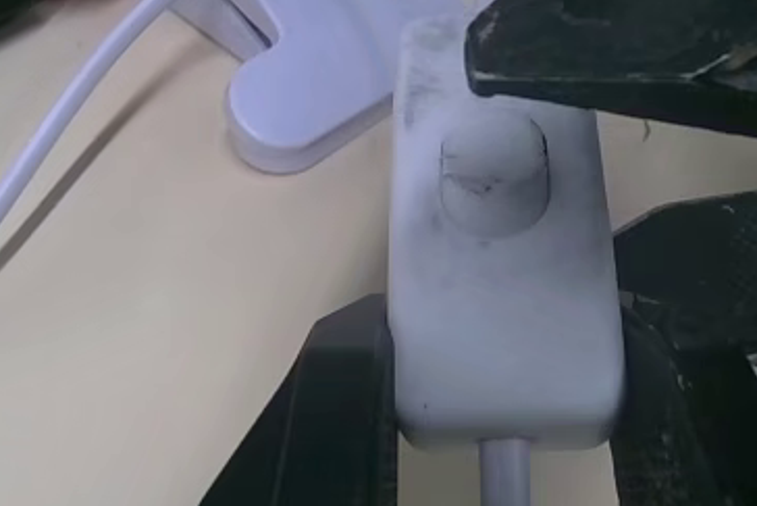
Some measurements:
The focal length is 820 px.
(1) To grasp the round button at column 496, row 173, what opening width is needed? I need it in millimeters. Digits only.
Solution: 11
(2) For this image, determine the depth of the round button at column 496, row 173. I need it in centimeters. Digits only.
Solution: 9
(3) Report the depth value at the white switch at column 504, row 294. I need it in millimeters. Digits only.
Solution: 82
